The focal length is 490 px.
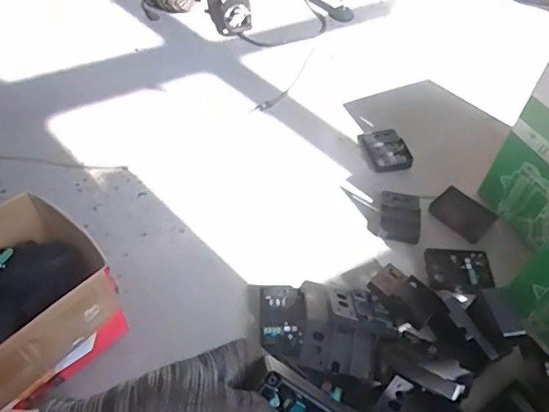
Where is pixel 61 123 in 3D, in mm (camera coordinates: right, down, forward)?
(-517, -201, 1201)

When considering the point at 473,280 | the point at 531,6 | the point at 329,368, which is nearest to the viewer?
the point at 329,368

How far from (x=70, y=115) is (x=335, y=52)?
29.16 inches

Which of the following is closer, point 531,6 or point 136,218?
point 136,218

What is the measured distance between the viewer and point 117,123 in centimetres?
122.0

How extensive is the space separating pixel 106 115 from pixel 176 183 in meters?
0.239

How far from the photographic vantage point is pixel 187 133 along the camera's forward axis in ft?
4.154

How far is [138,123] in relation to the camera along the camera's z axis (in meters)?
1.228

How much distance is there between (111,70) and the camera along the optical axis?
135.8 centimetres

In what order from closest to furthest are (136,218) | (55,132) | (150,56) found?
1. (136,218)
2. (55,132)
3. (150,56)

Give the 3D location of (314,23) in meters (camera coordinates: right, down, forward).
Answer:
(0.120, -0.545, 1.470)

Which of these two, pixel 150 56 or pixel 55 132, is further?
pixel 150 56

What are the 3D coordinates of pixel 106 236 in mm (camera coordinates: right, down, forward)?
(-342, 61, 1012)

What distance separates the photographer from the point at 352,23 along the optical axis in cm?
151.0

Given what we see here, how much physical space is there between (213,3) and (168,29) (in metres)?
0.158

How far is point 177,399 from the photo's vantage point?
0.265m

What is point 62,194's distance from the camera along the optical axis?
1.065 m

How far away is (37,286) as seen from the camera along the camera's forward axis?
0.816 m

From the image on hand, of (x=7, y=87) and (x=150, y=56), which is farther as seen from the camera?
(x=150, y=56)

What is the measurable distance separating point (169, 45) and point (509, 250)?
1.043 m

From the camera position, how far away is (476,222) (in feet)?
3.477

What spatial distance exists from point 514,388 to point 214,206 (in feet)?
2.607

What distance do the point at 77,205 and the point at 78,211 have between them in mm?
17
